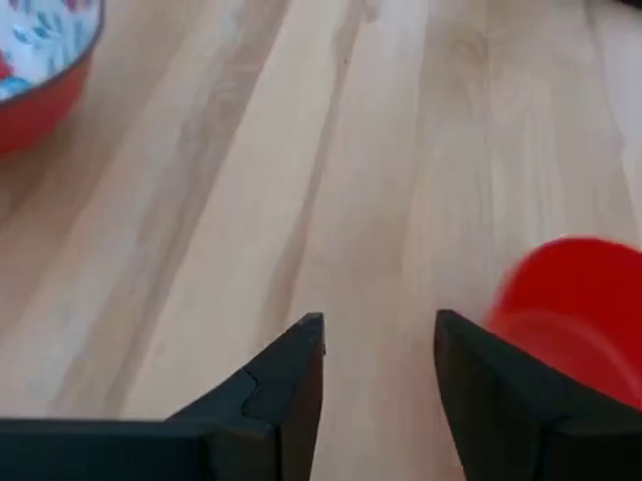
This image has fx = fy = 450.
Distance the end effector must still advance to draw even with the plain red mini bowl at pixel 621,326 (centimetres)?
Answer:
7.5 centimeters
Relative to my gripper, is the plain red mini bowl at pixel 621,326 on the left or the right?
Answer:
Right
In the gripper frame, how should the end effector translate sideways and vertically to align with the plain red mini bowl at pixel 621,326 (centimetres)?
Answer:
Right 11.5 centimeters, down 4.3 centimeters
